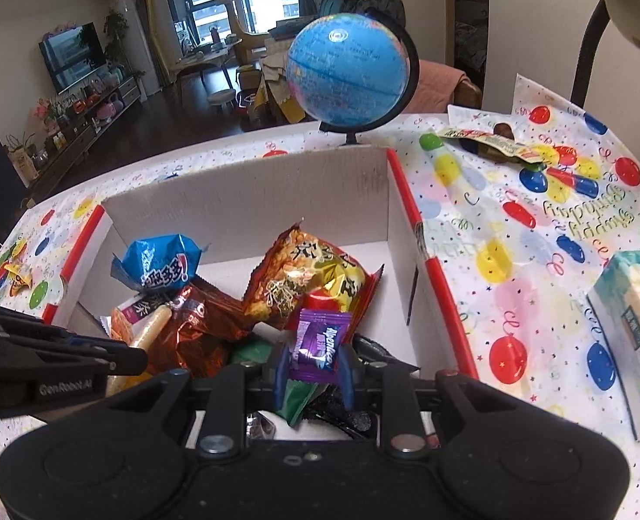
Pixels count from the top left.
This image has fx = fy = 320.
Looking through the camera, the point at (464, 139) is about 17.2 inches away.
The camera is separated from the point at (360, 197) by 11.4 inches.
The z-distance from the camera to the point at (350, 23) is 10.6 inches.
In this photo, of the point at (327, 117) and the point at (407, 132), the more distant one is the point at (407, 132).
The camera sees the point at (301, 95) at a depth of 12.6 inches.
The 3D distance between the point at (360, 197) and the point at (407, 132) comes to 9.6 inches.
